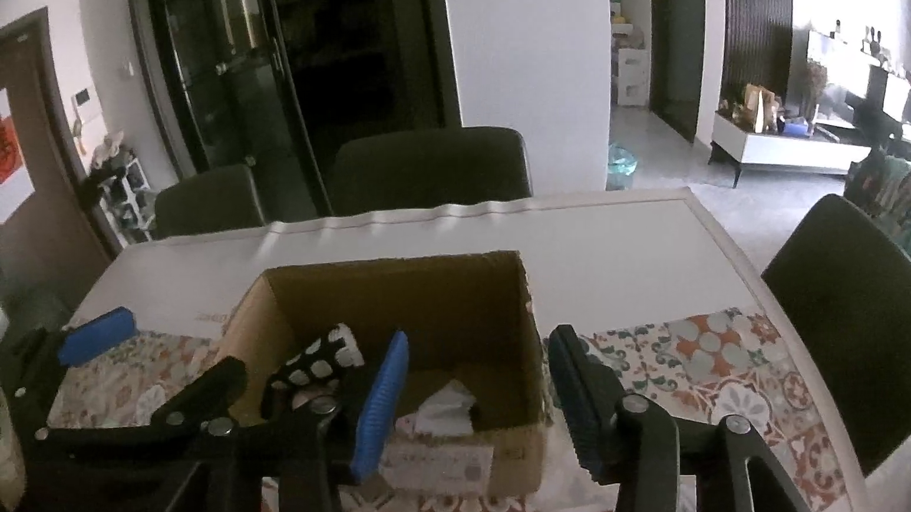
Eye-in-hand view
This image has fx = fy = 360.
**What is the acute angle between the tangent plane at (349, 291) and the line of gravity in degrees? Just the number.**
5

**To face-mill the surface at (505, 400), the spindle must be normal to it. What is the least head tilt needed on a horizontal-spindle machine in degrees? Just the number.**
88

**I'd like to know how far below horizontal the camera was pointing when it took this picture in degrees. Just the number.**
40

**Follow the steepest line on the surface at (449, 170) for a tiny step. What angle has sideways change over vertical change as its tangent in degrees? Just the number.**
29

